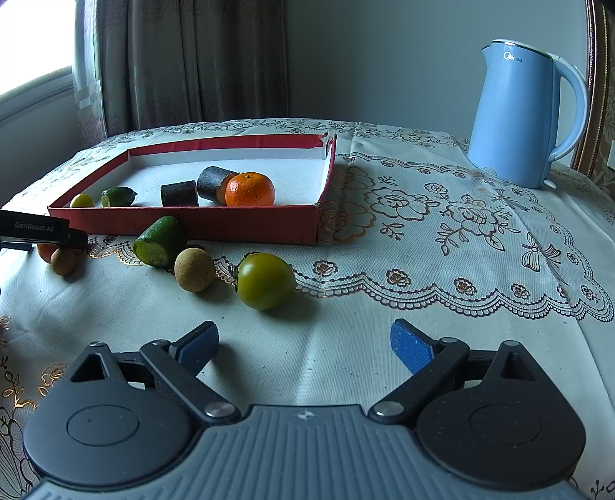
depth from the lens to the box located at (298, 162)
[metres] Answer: 0.349 m
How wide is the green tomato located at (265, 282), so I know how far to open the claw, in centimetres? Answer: 3.4 cm
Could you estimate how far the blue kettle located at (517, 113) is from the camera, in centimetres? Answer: 29.8 cm
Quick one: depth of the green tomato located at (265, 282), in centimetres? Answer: 15.8 cm
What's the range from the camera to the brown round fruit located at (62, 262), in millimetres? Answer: 184 mm
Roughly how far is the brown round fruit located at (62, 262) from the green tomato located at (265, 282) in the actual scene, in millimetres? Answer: 190 mm
